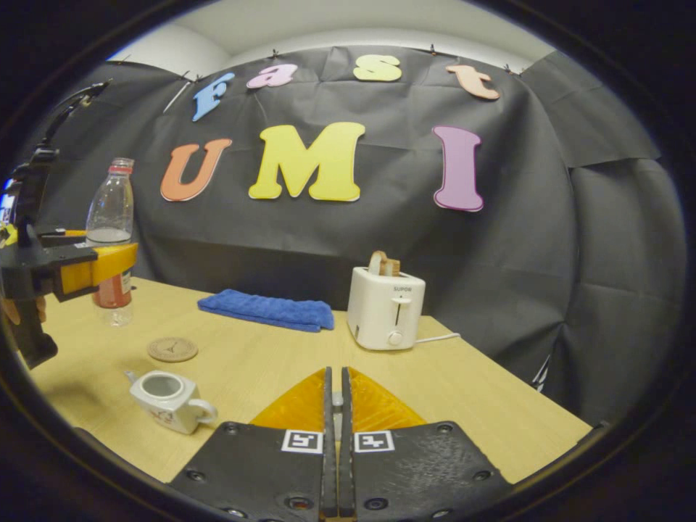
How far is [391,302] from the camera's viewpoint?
17.19 inches

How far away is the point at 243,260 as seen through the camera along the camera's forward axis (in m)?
0.714

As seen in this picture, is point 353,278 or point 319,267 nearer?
point 353,278

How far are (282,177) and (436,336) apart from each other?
689 millimetres

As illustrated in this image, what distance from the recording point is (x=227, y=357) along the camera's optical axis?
0.337 meters

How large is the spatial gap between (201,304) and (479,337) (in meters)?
0.820

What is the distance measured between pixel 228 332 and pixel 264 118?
0.820 metres

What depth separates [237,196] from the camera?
710mm

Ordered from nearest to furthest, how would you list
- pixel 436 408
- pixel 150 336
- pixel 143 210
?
pixel 436 408
pixel 150 336
pixel 143 210

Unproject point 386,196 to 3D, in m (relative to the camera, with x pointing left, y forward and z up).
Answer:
(-0.112, 0.657, 0.209)

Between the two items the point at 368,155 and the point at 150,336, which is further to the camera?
the point at 368,155

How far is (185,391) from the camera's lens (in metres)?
0.154

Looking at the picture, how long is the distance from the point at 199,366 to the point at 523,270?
84.8 centimetres

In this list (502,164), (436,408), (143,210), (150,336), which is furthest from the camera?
(143,210)

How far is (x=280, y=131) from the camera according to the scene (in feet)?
2.272

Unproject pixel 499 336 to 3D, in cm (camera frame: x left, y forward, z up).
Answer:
(-48.7, 61.1, -25.2)

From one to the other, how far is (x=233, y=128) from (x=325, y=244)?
648 mm

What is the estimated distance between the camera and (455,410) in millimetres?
238

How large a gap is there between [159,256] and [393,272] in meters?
0.865

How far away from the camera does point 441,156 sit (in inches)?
24.57

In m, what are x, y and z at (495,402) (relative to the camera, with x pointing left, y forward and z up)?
(-0.230, 0.246, -0.230)

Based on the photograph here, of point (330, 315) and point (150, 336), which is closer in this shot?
point (150, 336)

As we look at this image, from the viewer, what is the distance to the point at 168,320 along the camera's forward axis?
0.421m
